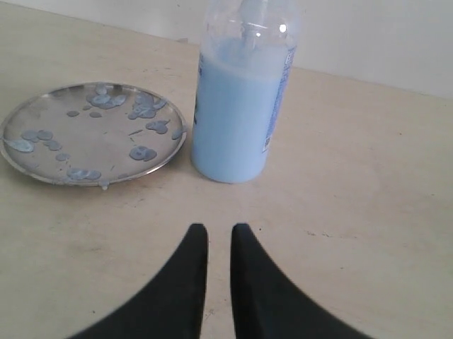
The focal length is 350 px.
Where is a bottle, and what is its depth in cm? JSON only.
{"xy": [249, 42], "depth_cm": 27.6}
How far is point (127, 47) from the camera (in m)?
0.63
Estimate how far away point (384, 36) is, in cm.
58.6
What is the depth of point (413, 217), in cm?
37.8
